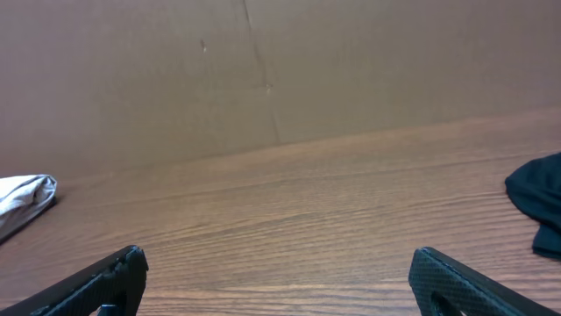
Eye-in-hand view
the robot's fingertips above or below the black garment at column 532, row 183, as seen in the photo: below
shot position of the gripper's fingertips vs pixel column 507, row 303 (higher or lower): higher
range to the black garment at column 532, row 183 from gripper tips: 40 centimeters
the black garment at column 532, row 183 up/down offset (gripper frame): down by 10 centimeters
